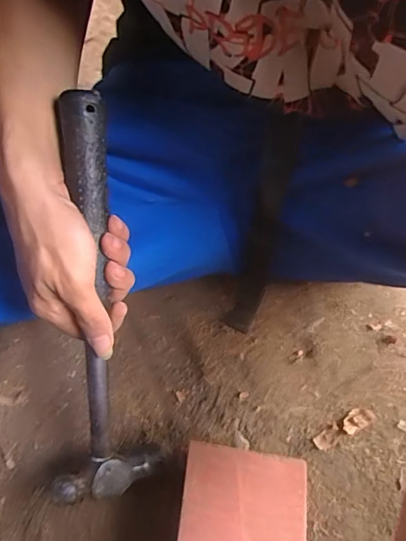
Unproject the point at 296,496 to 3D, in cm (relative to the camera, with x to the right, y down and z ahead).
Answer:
(7.3, 17.7, 34.2)

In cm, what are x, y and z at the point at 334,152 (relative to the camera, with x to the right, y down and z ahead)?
(9.2, -8.1, 34.7)

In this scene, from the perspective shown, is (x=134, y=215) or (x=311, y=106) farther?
(x=134, y=215)

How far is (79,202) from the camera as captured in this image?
12.58 inches

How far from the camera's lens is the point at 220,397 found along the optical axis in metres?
0.436

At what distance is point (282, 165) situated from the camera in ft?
1.168

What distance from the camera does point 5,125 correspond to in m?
0.298

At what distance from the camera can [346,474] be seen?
0.400 metres

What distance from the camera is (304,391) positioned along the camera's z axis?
44.3cm

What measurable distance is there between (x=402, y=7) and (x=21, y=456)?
42.4 cm

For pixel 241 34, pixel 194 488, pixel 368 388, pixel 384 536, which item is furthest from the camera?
pixel 368 388

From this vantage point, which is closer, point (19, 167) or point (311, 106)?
point (19, 167)

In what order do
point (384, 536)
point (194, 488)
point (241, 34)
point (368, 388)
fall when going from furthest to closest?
point (368, 388)
point (384, 536)
point (194, 488)
point (241, 34)

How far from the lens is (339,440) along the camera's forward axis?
415 mm

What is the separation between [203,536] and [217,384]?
0.153 m

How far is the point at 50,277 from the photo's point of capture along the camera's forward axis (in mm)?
292

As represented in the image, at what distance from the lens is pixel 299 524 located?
1.088 feet

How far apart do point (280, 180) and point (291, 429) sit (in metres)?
0.226

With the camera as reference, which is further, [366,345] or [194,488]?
[366,345]

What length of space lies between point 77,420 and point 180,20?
1.108 ft

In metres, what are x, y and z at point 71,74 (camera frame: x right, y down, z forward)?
(-0.097, -0.141, 0.343)

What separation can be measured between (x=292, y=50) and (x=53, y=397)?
35.2cm

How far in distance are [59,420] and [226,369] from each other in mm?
173
